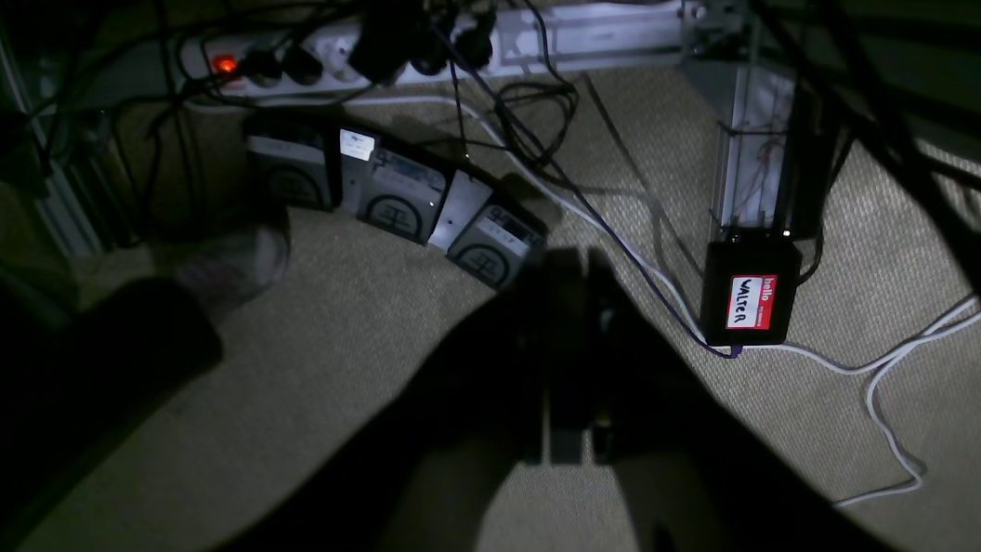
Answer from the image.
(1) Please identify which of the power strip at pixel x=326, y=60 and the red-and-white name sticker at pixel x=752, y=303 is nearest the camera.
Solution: That would be the power strip.
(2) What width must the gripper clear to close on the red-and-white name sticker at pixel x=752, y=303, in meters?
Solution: roughly 0.052 m
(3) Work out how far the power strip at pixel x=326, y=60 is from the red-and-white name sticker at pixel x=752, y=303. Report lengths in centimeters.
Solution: Close to 52.1 cm.
